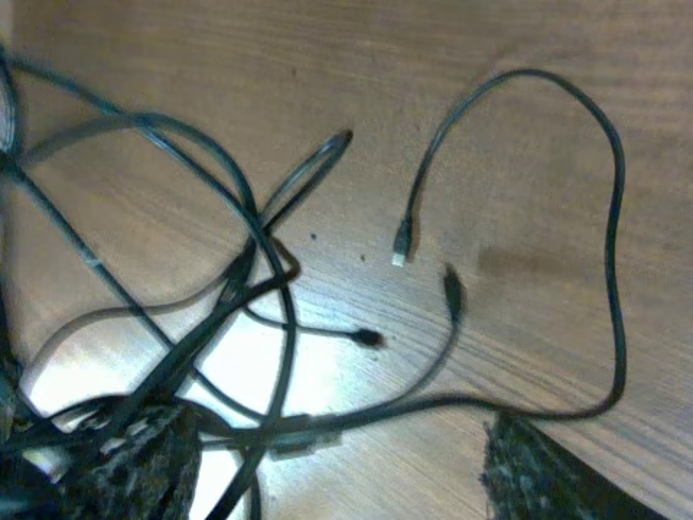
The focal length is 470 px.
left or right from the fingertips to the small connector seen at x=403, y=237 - Right
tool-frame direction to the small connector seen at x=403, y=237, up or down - Down
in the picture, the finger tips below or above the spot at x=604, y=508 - Above
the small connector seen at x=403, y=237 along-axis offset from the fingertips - 8.0 in
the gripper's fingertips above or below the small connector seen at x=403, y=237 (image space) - Below
